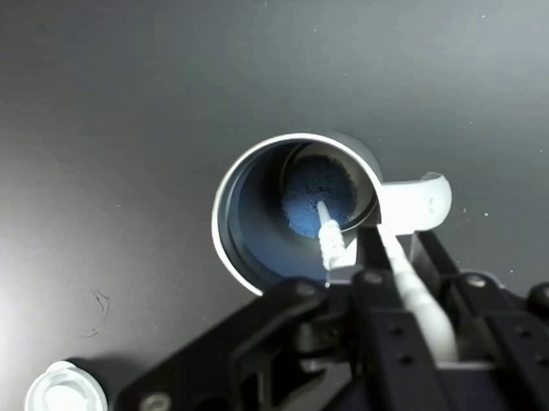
Tell me the distance from the camera to the spot at pixel <41, 362>.
A) 14 inches
B) 32 inches
C) 21 inches
C)

As seen in the photo, which lies farther from the camera: the spot at pixel <507, 181> or the spot at pixel <338, 314>?
A) the spot at pixel <507, 181>
B) the spot at pixel <338, 314>
A)

How far back from the lens is the spot at pixel <371, 320>?
A) 2 inches
B) 4 inches
B)

dist the spot at pixel <338, 314> to the spot at pixel <159, 288>?
A) 2 inches
B) 16 inches
C) 8 inches
D) 4 inches
B)

Please report the distance between the lens and the spot at pixel <472, 43>.
A) 16 inches
B) 55 inches
C) 9 inches
D) 30 inches
A)

Report the depth value at the spot at pixel <159, 288>.
A) 10 inches
B) 20 inches
C) 5 inches
D) 3 inches
B)

